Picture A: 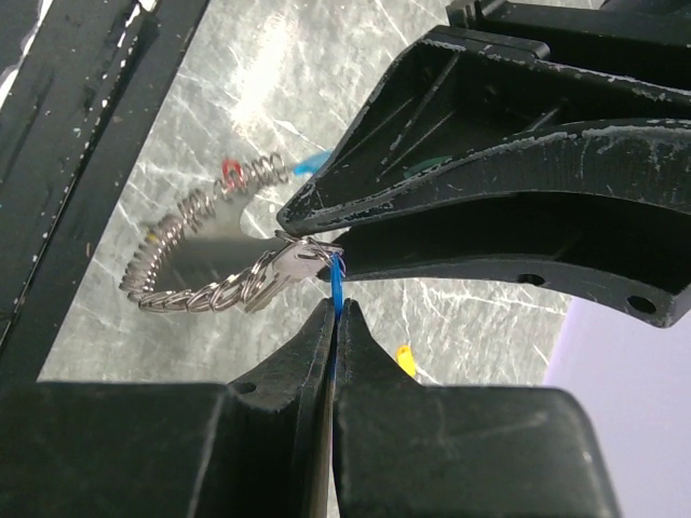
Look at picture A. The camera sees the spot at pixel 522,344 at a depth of 27.5 inches.
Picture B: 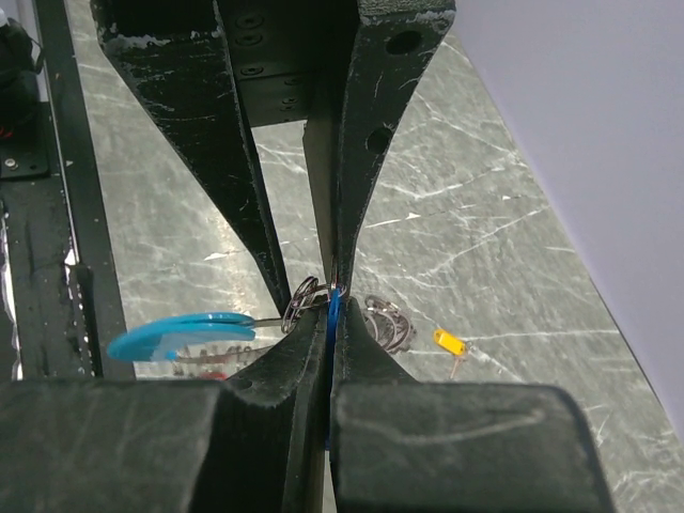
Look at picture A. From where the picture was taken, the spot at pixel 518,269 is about 5.5 inches away.
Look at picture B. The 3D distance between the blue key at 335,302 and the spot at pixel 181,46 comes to 3.3 inches.
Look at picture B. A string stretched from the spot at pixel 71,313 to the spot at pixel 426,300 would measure 17.4 inches.
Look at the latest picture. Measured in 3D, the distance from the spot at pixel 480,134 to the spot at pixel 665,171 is 11.8 inches.
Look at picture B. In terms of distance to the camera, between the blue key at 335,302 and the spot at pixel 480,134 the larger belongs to the spot at pixel 480,134.
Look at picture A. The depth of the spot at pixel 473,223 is 5.8 inches.
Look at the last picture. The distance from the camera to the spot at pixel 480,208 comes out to 27.9 inches.
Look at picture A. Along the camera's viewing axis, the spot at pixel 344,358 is 3.7 inches out.
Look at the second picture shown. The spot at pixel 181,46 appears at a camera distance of 3.0 inches.
